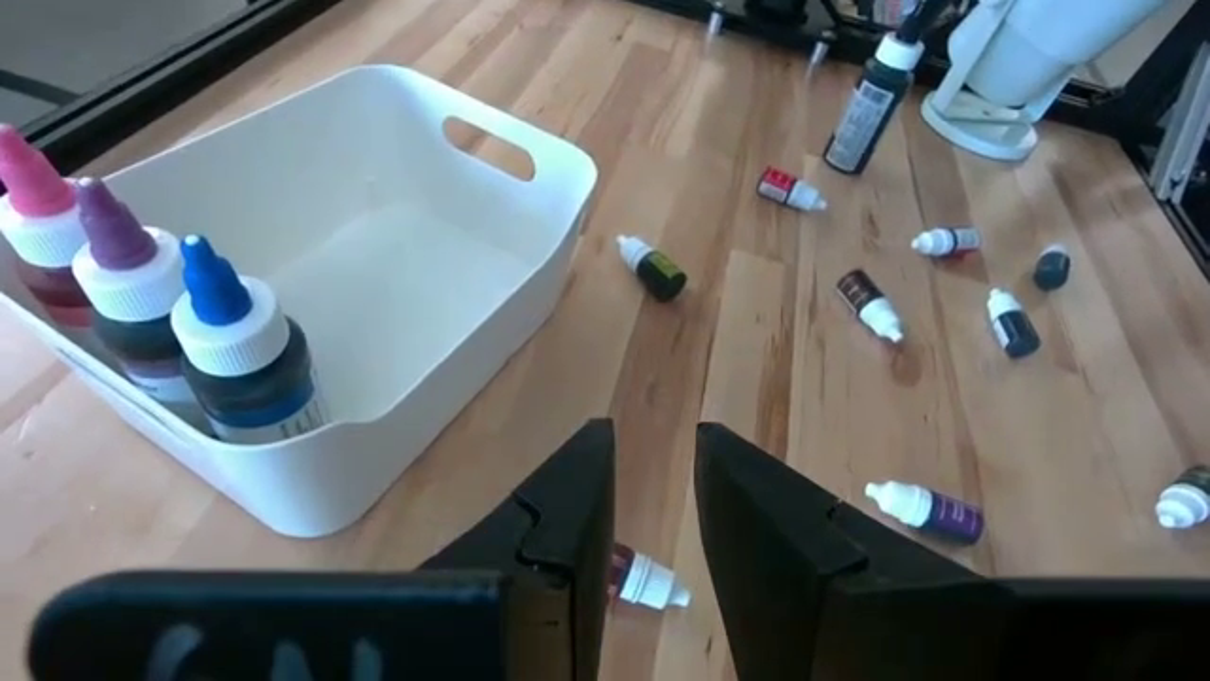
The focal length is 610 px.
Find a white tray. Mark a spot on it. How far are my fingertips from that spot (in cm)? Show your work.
Where the fingertips would meet: at (666, 453), depth ≈ 11.0 cm
White tray: at (511, 209), depth ≈ 32.5 cm
Ahead = object depth - fingertip depth = 32.5 - 11.0 = 21.5 cm
Right of the fingertips ≈ -6.2 cm
Down from the fingertips ≈ -9.2 cm
Distance = √(ahead² + right² + down²) = √(21.5² + (-6.2)² + (-9.2)²) = 24.2 cm
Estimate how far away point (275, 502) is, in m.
0.203
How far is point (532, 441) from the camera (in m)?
0.275
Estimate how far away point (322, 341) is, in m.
0.288
